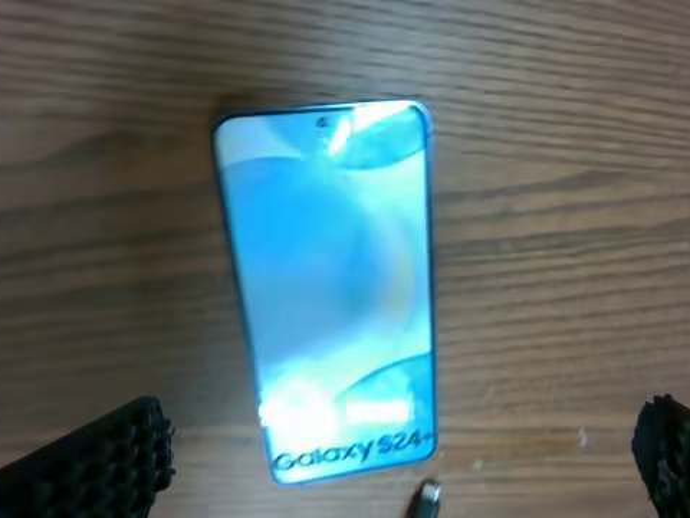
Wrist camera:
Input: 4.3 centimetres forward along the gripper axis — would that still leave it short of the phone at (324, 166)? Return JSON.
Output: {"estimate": true}
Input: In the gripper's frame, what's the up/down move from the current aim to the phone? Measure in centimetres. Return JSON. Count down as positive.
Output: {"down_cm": -3}
